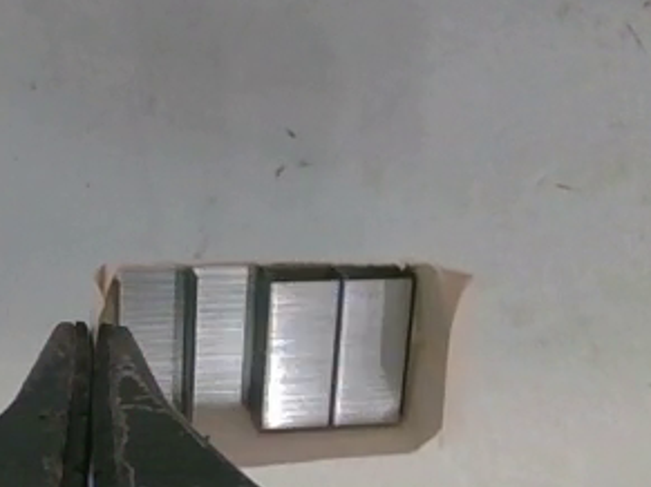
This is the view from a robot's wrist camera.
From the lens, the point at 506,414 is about 22 cm away.
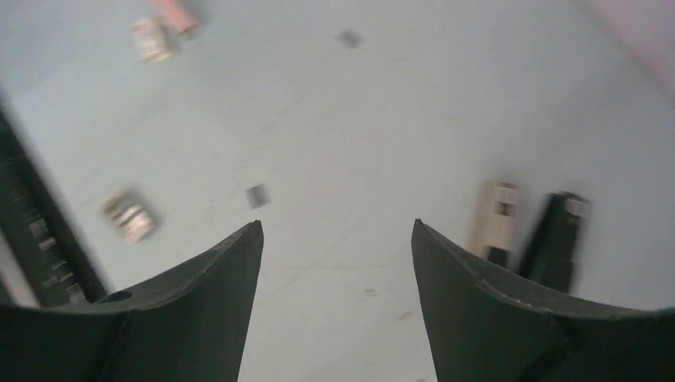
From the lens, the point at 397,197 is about 42 cm away.
